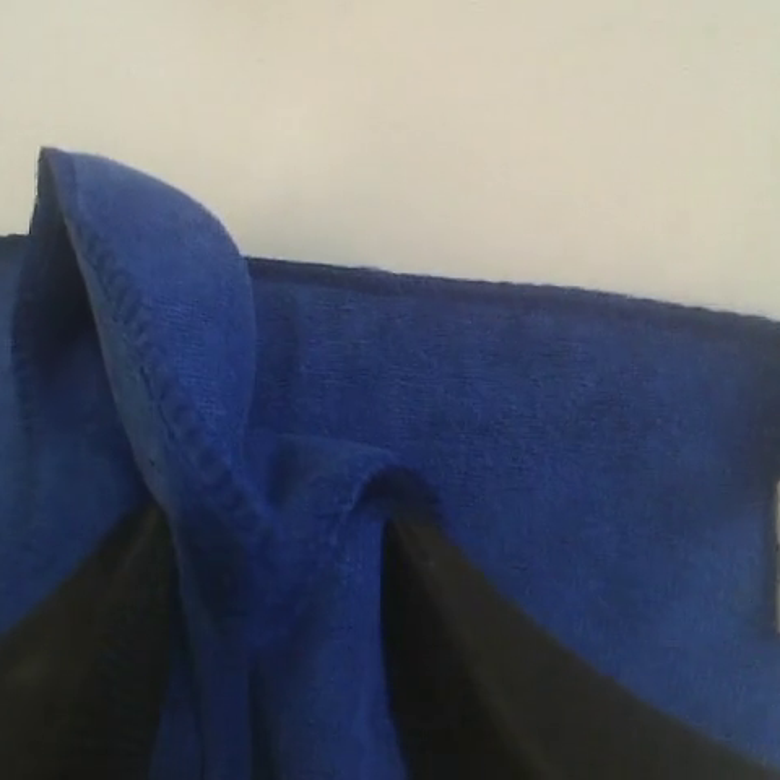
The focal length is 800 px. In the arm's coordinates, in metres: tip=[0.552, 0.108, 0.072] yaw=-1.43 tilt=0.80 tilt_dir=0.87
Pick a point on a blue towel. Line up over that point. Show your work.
Blue towel: at (598, 442)
Going straight down, the gripper lands at: (430, 559)
Gap right in the picture ≈ 0.035 m
Gap up in the picture ≈ 0.023 m
Picture right, in the arm's axes = (cos(yaw), sin(yaw)) = (cos(-1.43), sin(-1.43)) = (0.140, -0.990)
Picture up, in the arm's axes = (-sin(yaw), cos(yaw)) = (0.990, 0.140)
Move = gap right × picture right + gap up × picture up = 0.035 × (0.140, -0.990) + 0.023 × (0.990, 0.140) = (0.028, -0.031) m
Goal = tip + move = (0.552, 0.108) + (0.028, -0.031) = (0.580, 0.077) m
Length of the move = √(0.028² + (-0.031)²) = 0.042 m
Lined up before the move (within 0.02 m)? 0.042 ≥ 0.02, so no
